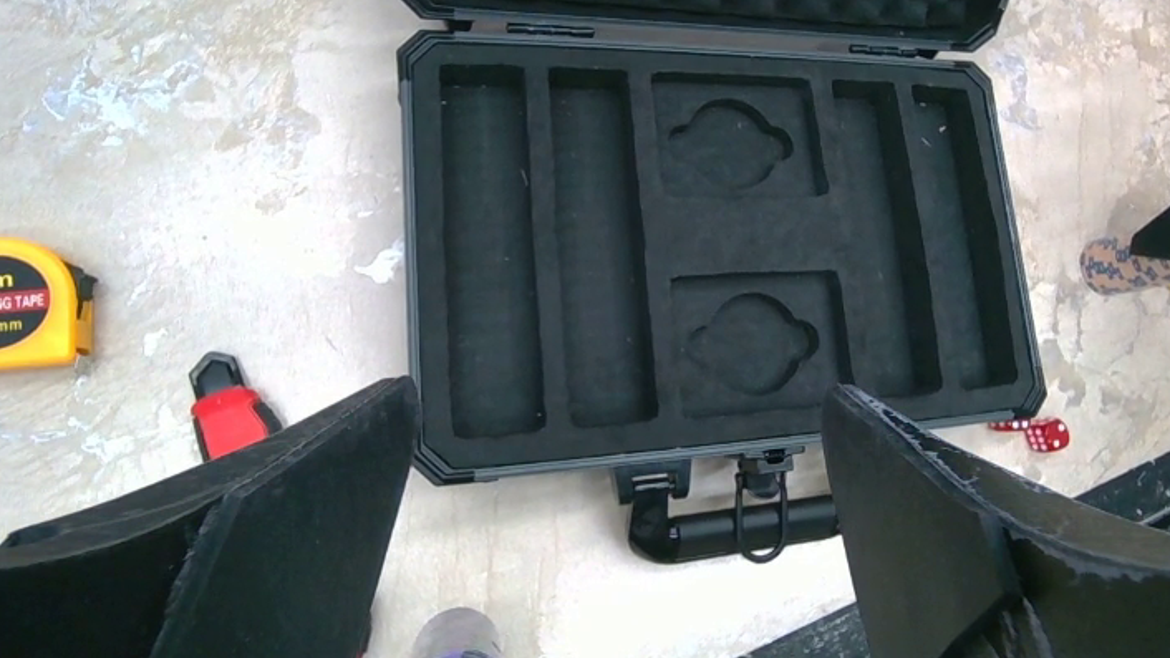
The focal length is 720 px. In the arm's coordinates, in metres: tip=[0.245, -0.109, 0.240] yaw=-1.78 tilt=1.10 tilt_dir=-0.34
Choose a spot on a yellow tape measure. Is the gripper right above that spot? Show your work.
Yellow tape measure: at (17, 297)
Going straight down, the gripper lands at: (532, 424)
Offset right in the picture ≈ -0.217 m
Offset up in the picture ≈ 0.049 m
Picture right, in the arm's axes = (cos(yaw), sin(yaw)) = (cos(-1.78), sin(-1.78)) = (-0.208, -0.978)
Picture up, in the arm's axes = (-sin(yaw), cos(yaw)) = (0.978, -0.208)
Move = offset right * picture right + offset up * picture up = -0.217 * (-0.208, -0.978) + 0.049 * (0.978, -0.208) = (0.093, 0.202) m
New position = tip + move = (0.245, -0.109) + (0.093, 0.202) = (0.338, 0.093) m
Distance to move = sqrt(0.093^2 + 0.202^2) = 0.222 m
Lined up (within 0.02 m)? 0.222 >= 0.02, so no
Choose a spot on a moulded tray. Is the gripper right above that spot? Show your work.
Moulded tray: at (715, 239)
Going straight down, the gripper lands at: (532, 424)
Offset right in the picture ≈ 0.084 m
Offset up in the picture ≈ 0.091 m
Picture right, in the arm's axes = (cos(yaw), sin(yaw)) = (cos(-1.78), sin(-1.78)) = (-0.208, -0.978)
Picture up, in the arm's axes = (-sin(yaw), cos(yaw)) = (0.978, -0.208)
Move = offset right * picture right + offset up * picture up = 0.084 * (-0.208, -0.978) + 0.091 * (0.978, -0.208) = (0.072, -0.101) m
New position = tip + move = (0.245, -0.109) + (0.072, -0.101) = (0.317, -0.210) m
Distance to move = sqrt(0.072^2 + (-0.101)^2) = 0.124 m
Lined up (within 0.02 m)? 0.124 >= 0.02, so no
